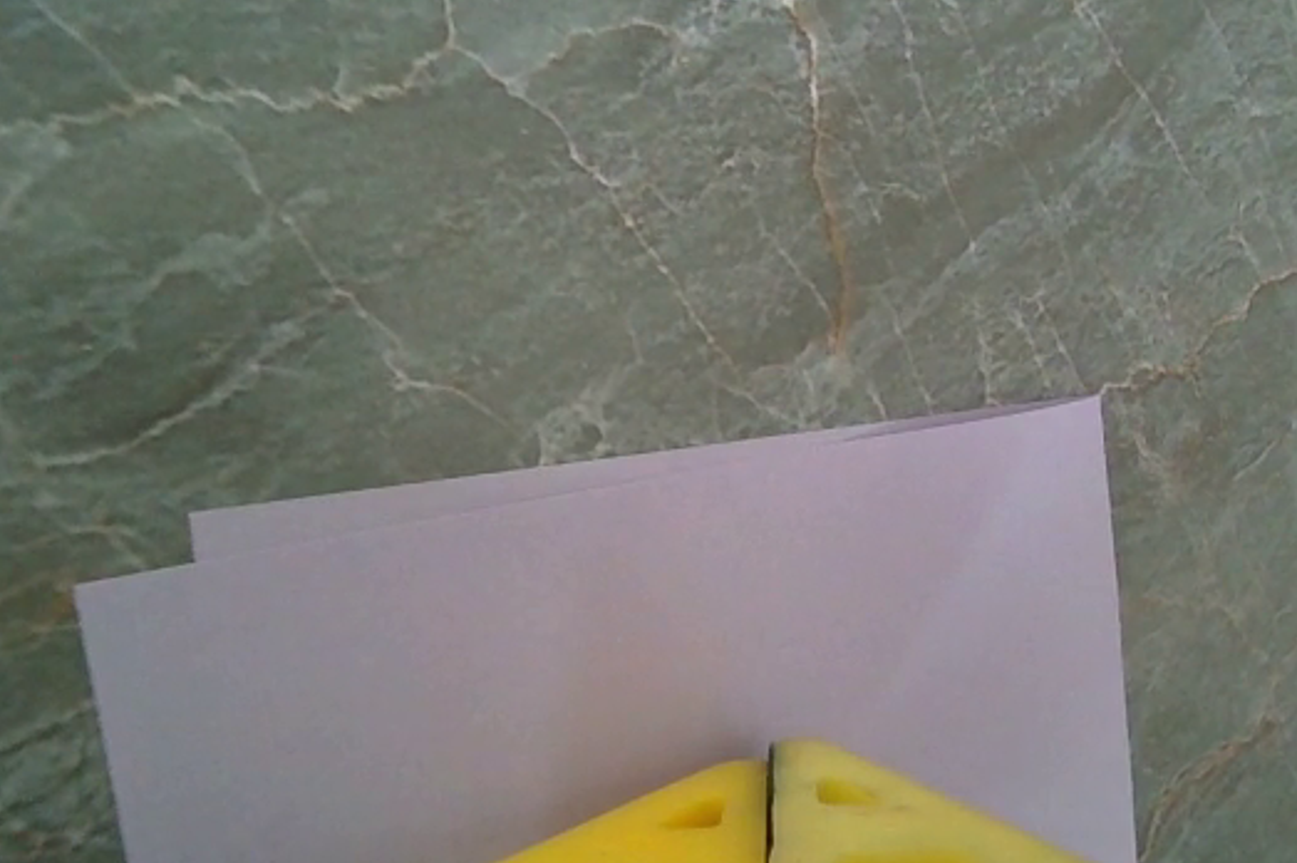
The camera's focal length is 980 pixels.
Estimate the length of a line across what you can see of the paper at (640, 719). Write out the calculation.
Physical span ≈ 10.1 cm
Opposite edges: (120, 812), (1116, 636)
Span in the image = √((1116 − 120)² + (812 − 636)²) = 1011 px
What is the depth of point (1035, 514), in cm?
11.2
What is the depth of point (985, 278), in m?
0.106
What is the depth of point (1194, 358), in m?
0.126
